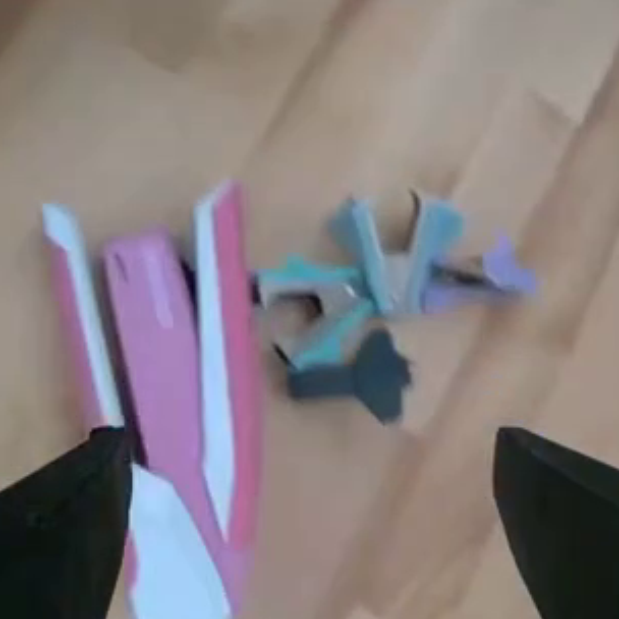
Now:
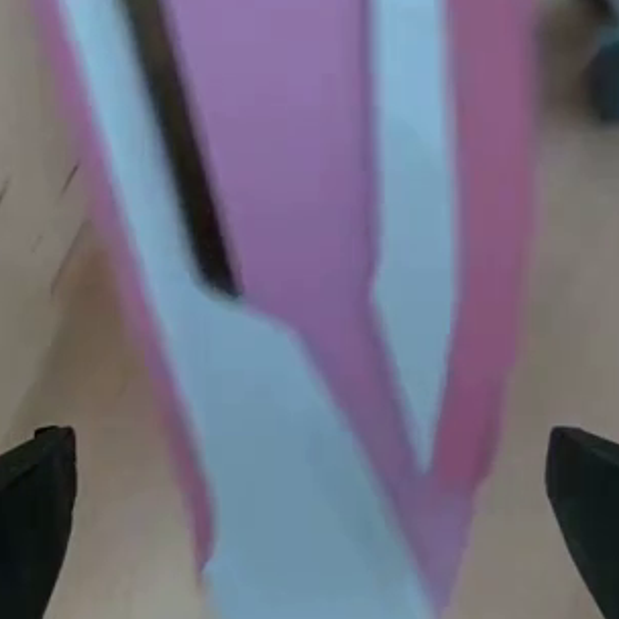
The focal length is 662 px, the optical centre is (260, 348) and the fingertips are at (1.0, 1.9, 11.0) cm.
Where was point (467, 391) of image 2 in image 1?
[241, 507]
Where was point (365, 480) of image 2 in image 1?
[203, 548]
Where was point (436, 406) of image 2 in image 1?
[228, 514]
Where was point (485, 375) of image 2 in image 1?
[246, 503]
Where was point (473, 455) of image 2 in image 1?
[245, 534]
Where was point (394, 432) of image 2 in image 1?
[213, 527]
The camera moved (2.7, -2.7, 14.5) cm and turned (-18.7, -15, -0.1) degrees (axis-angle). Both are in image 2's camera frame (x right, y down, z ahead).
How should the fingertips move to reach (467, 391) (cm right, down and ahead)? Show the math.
Same point in image 1: (241, 507)
Lens distortion: small
With the camera's turn undone = (241, 507) rotated by (18.7, 15, 0.1) degrees = (417, 288)
Shift in y = 288 - 391 = -103 px
Pixels from centre = 288 - 348 = -60 px
Depth = (focal length × move down - pixels from centre × move ahead) / shift = (662 × (-2.7) - (-60) × 14.5) / (-103) = (-1787.4 - (-870)) / (-103) = -917.4 / (-103) = 8.9 cm
Right of the camera = (x - centre x) × depth / focal length = (467 - 260) × 8.9 / 662 = 2.8 cm
Down from the camera = (y - centre y) × depth / focal length = (391 - 348) × 8.9 / 662 = 0.6 cm
From the fingertips = (right, down, depth) - fingertips = (2.8, 0.6, 8.9) - (1.0, 1.9, 11.0) = (1.8, -1.3, -2.1) cm
Between the fingers? no
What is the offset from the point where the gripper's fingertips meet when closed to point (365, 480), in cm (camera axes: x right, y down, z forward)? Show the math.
Same point in image 1: (203, 548)
Lens distortion: small
With the camera's turn undone = (203, 548) rotated by (18.7, 15, 0.1) degrees = (378, 326)
Shift in y = 326 - 480 = -154 px
Pixels from centre = 326 - 348 = -22 px
Depth = (focal length × move down - pixels from centre × move ahead) / shift = (662 × (-2.7) - (-22) × 14.5) / (-154) = (-1787.4 - (-319)) / (-154) = -1468.4 / (-154) = 9.5 cm
Right of the camera = (x - centre x) × depth / focal length = (365 - 260) × 9.5 / 662 = 1.5 cm
Down from the camera = (y - centre y) × depth / focal length = (480 - 348) × 9.5 / 662 = 1.9 cm
From the fingertips = (right, down, depth) - fingertips = (1.5, 1.9, 9.5) - (1.0, 1.9, 11.0) = (0.5, 0.0, -1.5) cm
Between the fingers? yes
